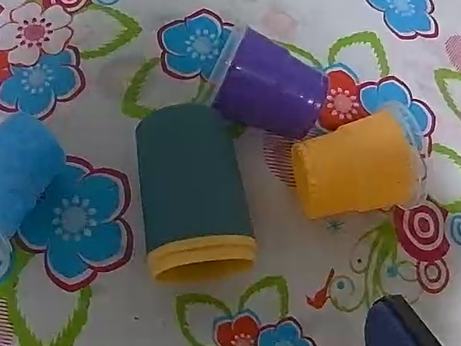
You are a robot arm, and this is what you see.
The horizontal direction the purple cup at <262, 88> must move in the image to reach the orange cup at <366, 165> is right.
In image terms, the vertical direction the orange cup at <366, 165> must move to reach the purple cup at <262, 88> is up.
